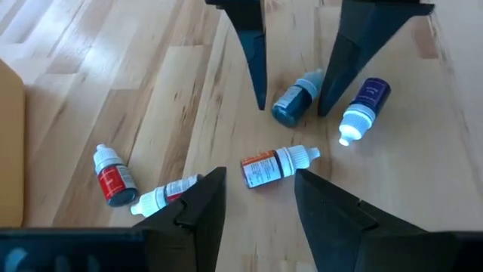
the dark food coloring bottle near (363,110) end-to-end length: 5 cm
